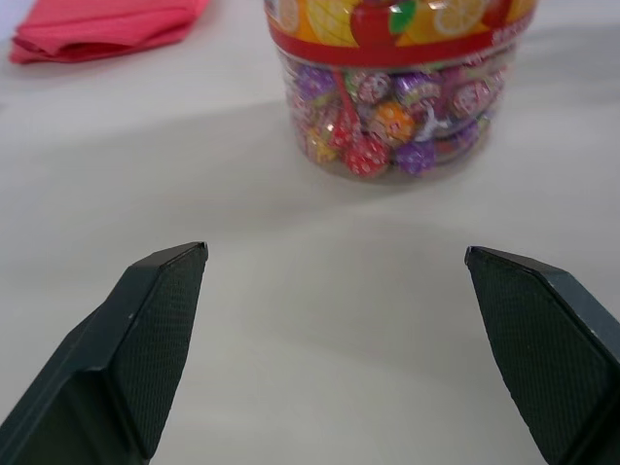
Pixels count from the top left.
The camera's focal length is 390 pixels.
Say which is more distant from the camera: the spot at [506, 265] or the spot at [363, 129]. the spot at [363, 129]
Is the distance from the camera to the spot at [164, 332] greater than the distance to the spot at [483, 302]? no
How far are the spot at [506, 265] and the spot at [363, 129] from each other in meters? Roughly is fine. approximately 0.14 m
